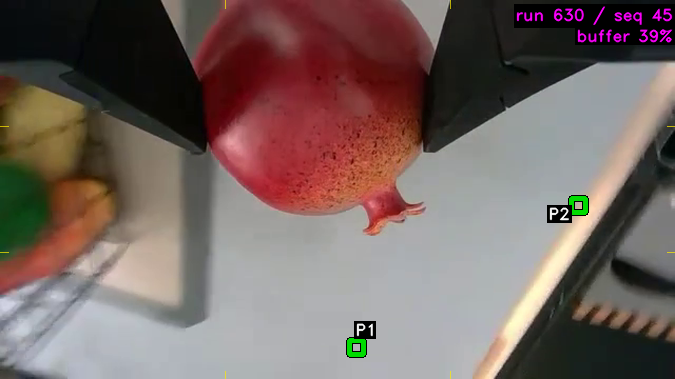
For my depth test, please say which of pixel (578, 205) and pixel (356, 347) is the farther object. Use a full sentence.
Comparing pixel (356, 347) and pixel (578, 205), the more distant object is pixel (356, 347).
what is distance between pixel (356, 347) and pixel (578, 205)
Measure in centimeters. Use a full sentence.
Between pixel (356, 347) and pixel (578, 205), the distance is 20.3 centimeters.
